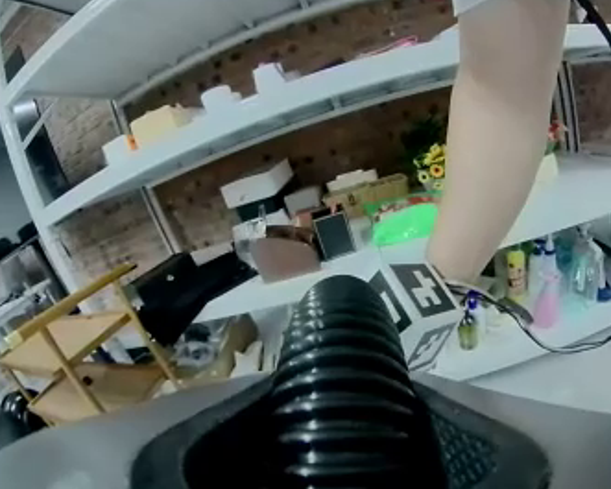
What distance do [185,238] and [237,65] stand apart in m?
0.893

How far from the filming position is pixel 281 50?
103.9cm

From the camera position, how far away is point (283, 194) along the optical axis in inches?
40.78

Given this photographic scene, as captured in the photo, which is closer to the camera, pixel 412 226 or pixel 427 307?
pixel 427 307

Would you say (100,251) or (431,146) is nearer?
(431,146)

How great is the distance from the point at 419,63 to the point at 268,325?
1168 millimetres

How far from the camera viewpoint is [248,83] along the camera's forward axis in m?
1.113

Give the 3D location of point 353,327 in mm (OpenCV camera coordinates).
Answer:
(18, 32, 104)

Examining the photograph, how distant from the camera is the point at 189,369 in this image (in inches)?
37.12

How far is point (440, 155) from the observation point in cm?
79.1

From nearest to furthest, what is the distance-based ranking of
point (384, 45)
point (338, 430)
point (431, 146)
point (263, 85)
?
point (338, 430), point (263, 85), point (431, 146), point (384, 45)

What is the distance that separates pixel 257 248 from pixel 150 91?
1087mm

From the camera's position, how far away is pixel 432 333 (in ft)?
0.606

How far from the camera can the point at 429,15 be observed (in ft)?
2.931

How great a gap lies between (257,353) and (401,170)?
3.214ft

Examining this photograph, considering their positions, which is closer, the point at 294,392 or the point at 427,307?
the point at 294,392

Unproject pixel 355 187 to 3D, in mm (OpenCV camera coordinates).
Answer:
(183, -212, 1006)

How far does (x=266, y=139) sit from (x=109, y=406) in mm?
1083

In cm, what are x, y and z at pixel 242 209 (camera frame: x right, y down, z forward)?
(-23.0, -12.7, 101.0)

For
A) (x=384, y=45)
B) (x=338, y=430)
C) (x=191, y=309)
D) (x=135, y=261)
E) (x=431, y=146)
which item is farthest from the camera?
(x=135, y=261)

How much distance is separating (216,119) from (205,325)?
0.863m

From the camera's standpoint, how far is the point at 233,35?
0.968 meters

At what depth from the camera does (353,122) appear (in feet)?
3.654
